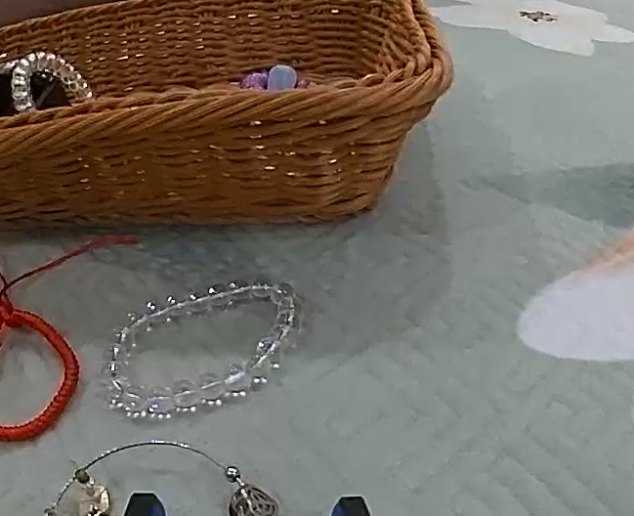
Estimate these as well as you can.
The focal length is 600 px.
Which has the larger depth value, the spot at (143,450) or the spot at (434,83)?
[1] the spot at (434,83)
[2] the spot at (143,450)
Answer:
1
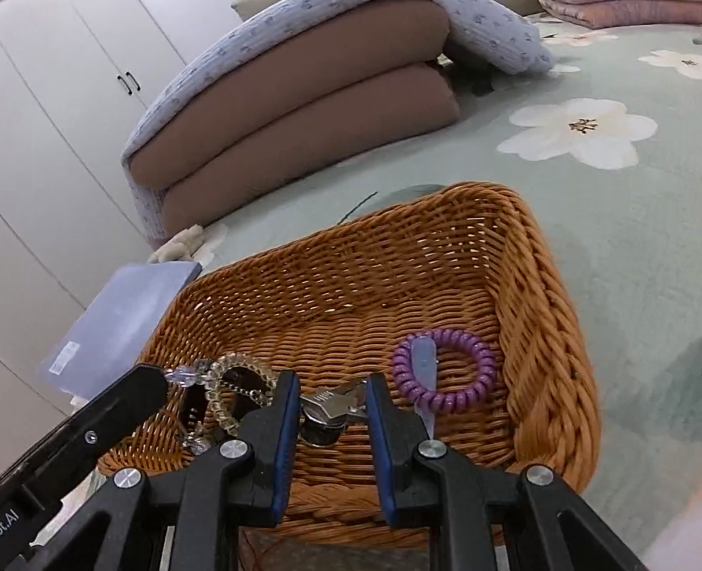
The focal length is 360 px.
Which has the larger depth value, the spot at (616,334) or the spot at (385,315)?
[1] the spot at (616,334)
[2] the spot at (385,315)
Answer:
2
